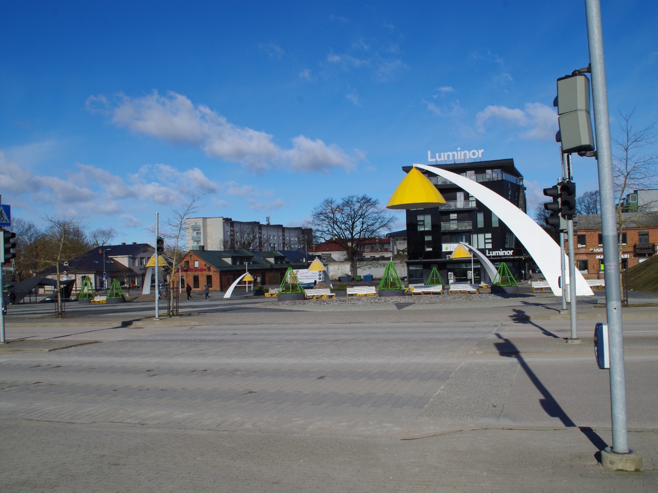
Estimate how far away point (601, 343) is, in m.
4.843
